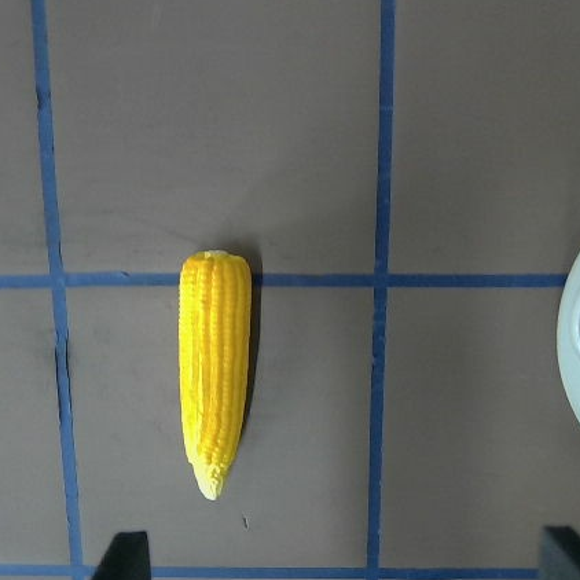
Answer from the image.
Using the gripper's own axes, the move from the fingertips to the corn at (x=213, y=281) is 6.3 cm left, 5.1 cm up and 27.0 cm forward.
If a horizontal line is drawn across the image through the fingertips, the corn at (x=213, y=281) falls above it.
